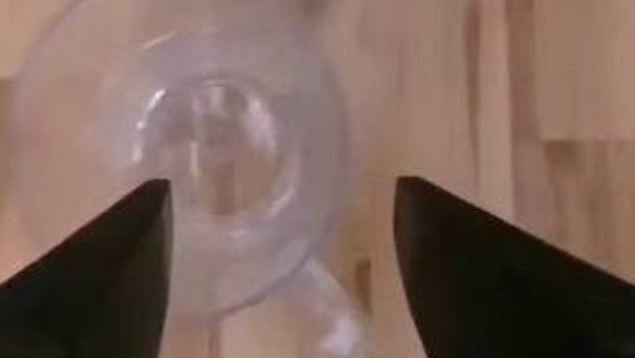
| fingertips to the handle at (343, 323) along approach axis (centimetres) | 7.2 |
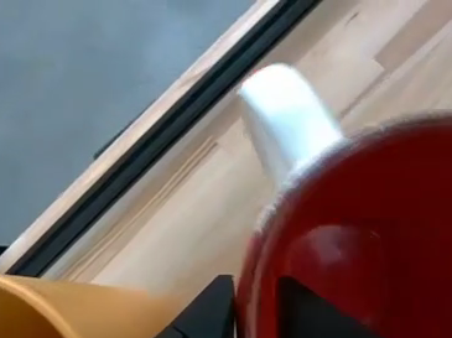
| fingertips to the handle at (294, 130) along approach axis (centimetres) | 4.8 |
